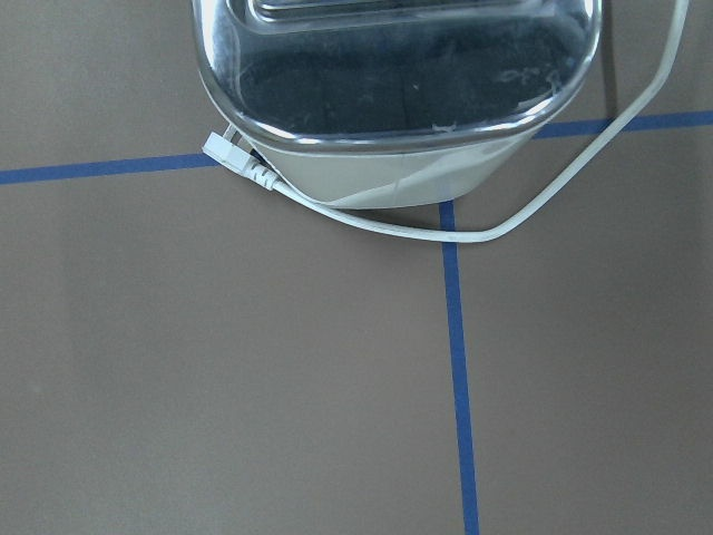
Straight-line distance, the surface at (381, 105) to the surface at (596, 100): 245 millimeters.
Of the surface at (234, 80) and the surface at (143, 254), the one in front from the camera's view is the surface at (234, 80).
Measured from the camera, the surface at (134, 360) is 367 millimeters away.
